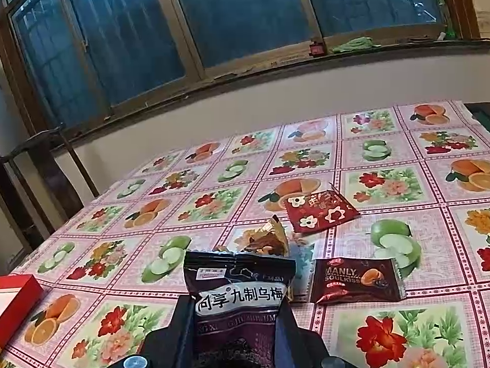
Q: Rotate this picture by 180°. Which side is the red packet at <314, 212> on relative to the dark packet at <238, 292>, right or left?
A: Left
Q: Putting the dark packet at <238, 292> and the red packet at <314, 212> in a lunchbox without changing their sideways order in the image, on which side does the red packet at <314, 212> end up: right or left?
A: Right
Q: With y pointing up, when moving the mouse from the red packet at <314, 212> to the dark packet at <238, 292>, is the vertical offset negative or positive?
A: Negative
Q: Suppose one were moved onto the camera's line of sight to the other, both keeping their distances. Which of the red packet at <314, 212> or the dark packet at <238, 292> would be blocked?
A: The red packet
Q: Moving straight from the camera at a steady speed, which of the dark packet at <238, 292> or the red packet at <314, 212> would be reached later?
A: The red packet
